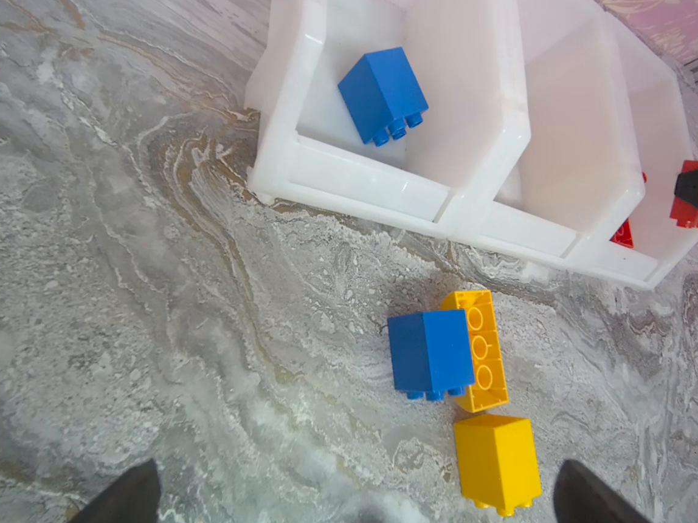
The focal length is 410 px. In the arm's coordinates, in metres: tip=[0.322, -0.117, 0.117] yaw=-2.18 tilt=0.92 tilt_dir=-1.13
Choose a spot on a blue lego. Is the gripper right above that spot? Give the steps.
Blue lego: pixel (379, 88)
Going straight down, the gripper lands at: (226, 435)
Error right in the image ~ 0.060 m
Error up in the image ~ 0.167 m
Image right, in the arm's axes = (cos(yaw), sin(yaw)) = (cos(-2.18), sin(-2.18)) = (-0.572, -0.820)
Image up, in the arm's axes = (-sin(yaw), cos(yaw)) = (0.820, -0.572)
Move = error right * image right + error up * image up = 0.060 * (-0.572, -0.820) + 0.167 * (0.820, -0.572) = (0.103, -0.145) m
Goal = tip + move = (0.322, -0.117) + (0.103, -0.145) = (0.425, -0.262) m
Length of the move = sqrt(0.103**2 + (-0.145)**2) = 0.178 m
Lined up (within 0.02 m)? 0.178 >= 0.02, so no
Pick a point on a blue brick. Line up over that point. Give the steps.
Blue brick: pixel (428, 336)
Going straight down, the gripper lands at: (226, 435)
Error right in the image ~ 0.091 m
Error up in the image ~ 0.041 m
Image right, in the arm's axes = (cos(yaw), sin(yaw)) = (cos(-2.18), sin(-2.18)) = (-0.572, -0.820)
Image up, in the arm's axes = (-sin(yaw), cos(yaw)) = (0.820, -0.572)
Move = error right * image right + error up * image up = 0.091 * (-0.572, -0.820) + 0.041 * (0.820, -0.572) = (-0.018, -0.098) m
Goal = tip + move = (0.322, -0.117) + (-0.018, -0.098) = (0.304, -0.215) m
Length of the move = sqrt((-0.018)**2 + (-0.098)**2) = 0.100 m
Lined up before moving (within 0.02 m)? 0.100 >= 0.02, so no
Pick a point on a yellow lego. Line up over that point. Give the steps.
Yellow lego: pixel (492, 440)
Going straight down, the gripper lands at: (226, 435)
Error right in the image ~ 0.136 m
Error up in the image ~ -0.009 m
Image right, in the arm's axes = (cos(yaw), sin(yaw)) = (cos(-2.18), sin(-2.18)) = (-0.572, -0.820)
Image up, in the arm's axes = (-sin(yaw), cos(yaw)) = (0.820, -0.572)
Move = error right * image right + error up * image up = 0.136 * (-0.572, -0.820) + (-0.009) * (0.820, -0.572) = (-0.085, -0.106) m
Goal = tip + move = (0.322, -0.117) + (-0.085, -0.106) = (0.237, -0.223) m
Length of the move = sqrt((-0.085)**2 + (-0.106)**2) = 0.136 m
Lined up before moving (within 0.02 m)? 0.136 >= 0.02, so no
